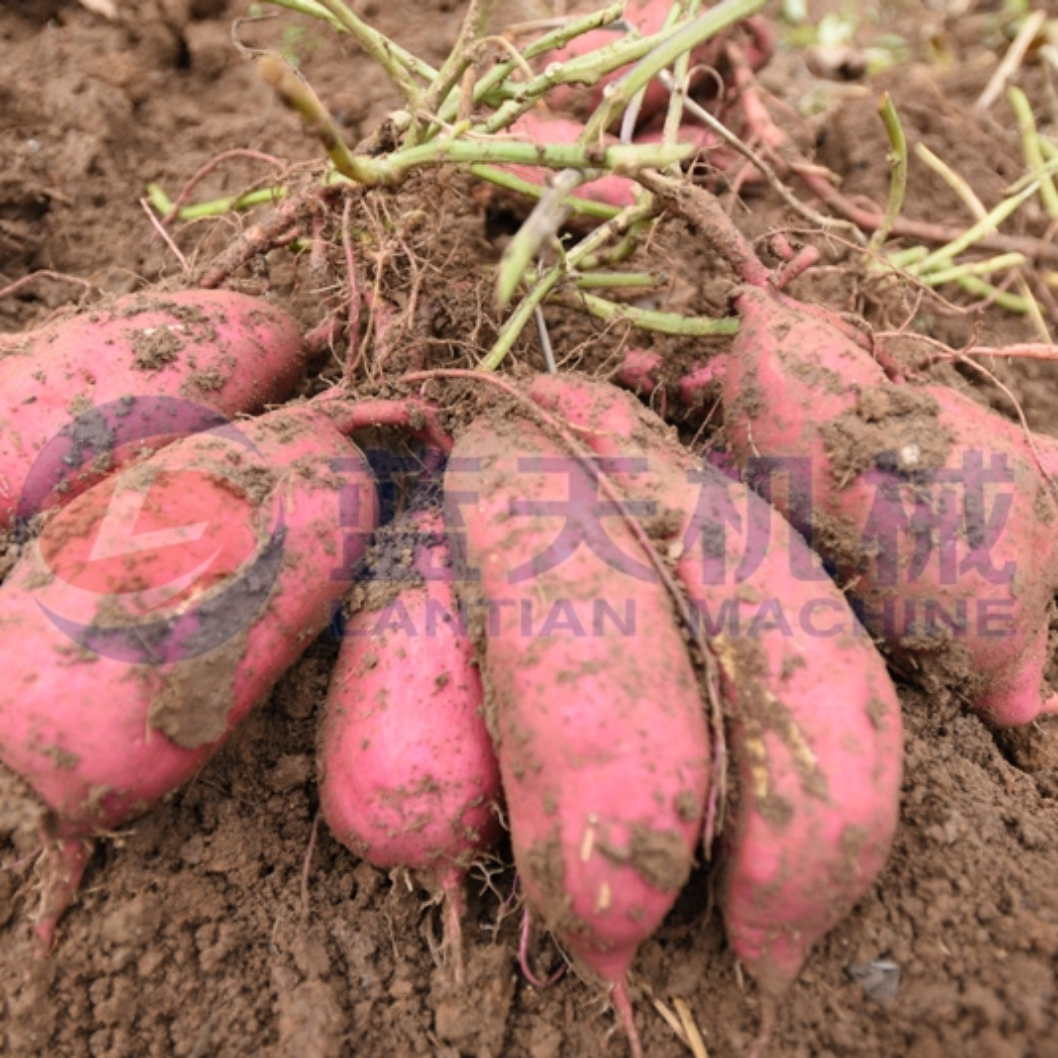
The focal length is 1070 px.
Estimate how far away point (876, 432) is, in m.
0.355
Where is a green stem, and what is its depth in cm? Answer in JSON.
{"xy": [522, 157], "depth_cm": 33.7}
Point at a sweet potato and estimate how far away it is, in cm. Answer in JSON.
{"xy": [577, 696], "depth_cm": 30.4}
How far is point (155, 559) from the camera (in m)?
0.326
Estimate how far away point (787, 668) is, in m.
0.317
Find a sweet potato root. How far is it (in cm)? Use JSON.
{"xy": [767, 692], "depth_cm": 31.5}
